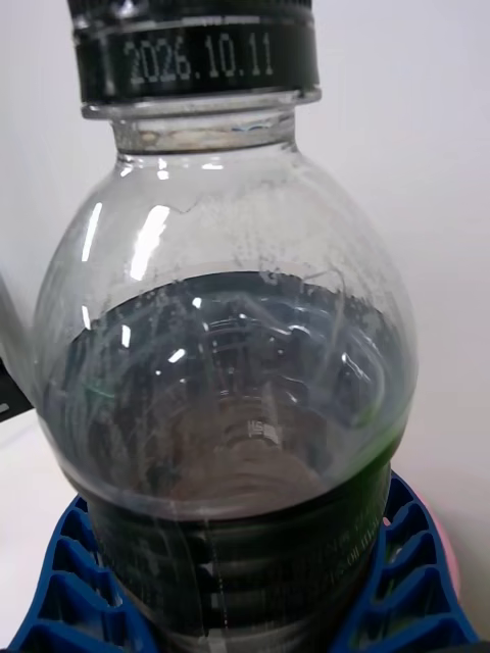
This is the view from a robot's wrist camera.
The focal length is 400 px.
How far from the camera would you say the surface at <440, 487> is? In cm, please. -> About 34.5 cm
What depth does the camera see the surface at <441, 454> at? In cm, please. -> About 33.3 cm
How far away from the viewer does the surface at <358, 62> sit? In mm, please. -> About 274 mm
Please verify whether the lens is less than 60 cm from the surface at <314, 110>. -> Yes
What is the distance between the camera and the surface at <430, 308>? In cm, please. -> About 29.7 cm
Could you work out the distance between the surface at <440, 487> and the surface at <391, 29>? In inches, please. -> About 13.8 in
